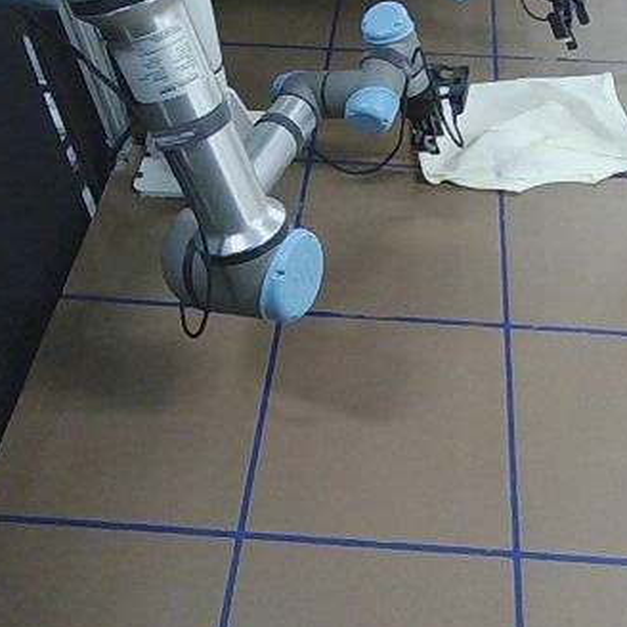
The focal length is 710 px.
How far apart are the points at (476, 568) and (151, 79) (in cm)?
74.5
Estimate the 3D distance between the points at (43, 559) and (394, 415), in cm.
55.2
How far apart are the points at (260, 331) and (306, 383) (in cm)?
13.5
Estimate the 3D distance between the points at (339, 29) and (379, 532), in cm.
128.4
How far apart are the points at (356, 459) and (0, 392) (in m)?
0.608
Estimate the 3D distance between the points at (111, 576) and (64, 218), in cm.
71.7
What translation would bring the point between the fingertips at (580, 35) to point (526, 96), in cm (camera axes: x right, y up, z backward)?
-11.0, -12.2, -3.7
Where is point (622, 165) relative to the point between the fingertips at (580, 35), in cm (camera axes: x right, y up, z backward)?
6.2, -30.7, 8.8
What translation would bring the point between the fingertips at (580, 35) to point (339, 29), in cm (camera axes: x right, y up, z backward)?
-54.0, 10.2, -20.5
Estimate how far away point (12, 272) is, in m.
1.189
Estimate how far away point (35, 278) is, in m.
1.266
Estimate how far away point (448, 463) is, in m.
1.086
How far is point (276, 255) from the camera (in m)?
0.826
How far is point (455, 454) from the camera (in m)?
1.090
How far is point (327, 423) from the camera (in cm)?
112.3
